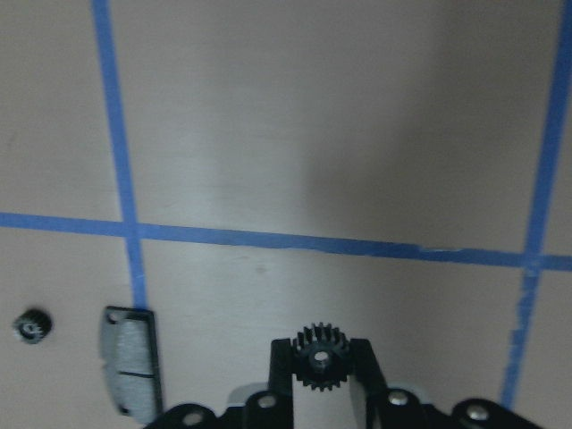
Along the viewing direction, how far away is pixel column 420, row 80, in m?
0.20 meters
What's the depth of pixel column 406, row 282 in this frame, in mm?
238 millimeters
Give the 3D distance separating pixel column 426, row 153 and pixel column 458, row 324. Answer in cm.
11 centimeters
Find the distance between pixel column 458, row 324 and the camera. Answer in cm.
25 centimeters
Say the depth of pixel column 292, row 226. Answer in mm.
232 millimeters
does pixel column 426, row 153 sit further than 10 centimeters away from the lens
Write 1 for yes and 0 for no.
1
